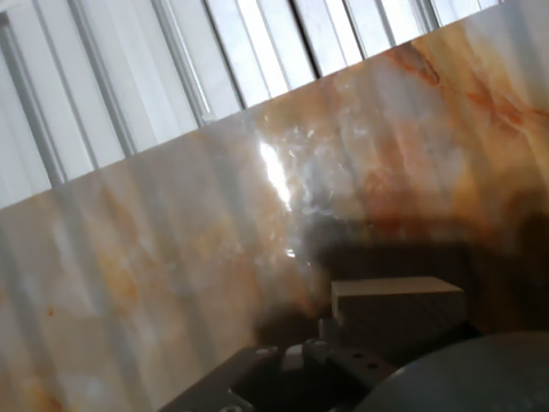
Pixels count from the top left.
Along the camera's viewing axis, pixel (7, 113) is 308 mm out.
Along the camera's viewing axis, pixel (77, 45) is 304 mm out.
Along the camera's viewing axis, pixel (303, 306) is 296 mm out.
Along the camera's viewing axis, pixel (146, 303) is 303 mm out.
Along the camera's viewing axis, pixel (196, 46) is 299 mm out.
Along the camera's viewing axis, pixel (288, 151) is 295 mm out.
